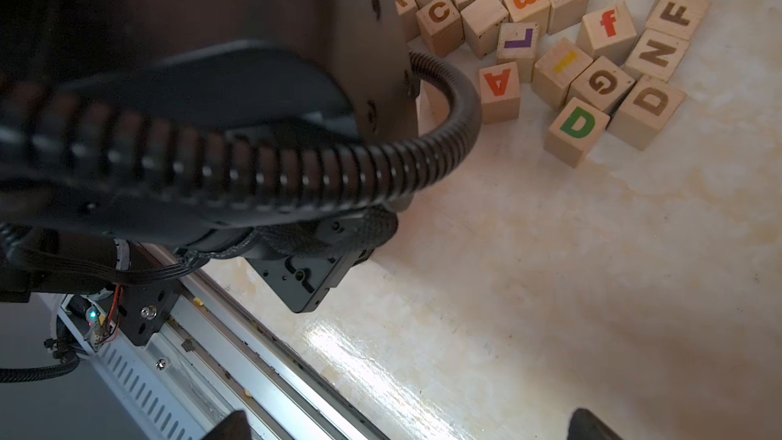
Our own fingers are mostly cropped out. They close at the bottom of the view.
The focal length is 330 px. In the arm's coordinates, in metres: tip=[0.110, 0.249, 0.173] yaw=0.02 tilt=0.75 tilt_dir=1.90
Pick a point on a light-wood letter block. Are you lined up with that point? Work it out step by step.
Light-wood letter block: at (653, 100)
Going straight down, the gripper lands at: (465, 373)
Error right in the picture ≈ 0.135 m
Error up in the picture ≈ 0.169 m
Picture right, in the arm's axes = (cos(yaw), sin(yaw)) = (cos(0.02), sin(0.02)) = (1.000, 0.020)
Picture up, in the arm's axes = (-sin(yaw), cos(yaw)) = (-0.020, 1.000)
Move = error right · picture right + error up · picture up = 0.135 · (1.000, 0.020) + 0.169 · (-0.020, 1.000) = (0.132, 0.172) m
Target = tip + move = (0.110, 0.249) + (0.132, 0.172) = (0.242, 0.421) m
Distance to move = √(0.132² + 0.172²) = 0.217 m
Lined up (within 0.02 m)? 0.217 ≥ 0.02, so no
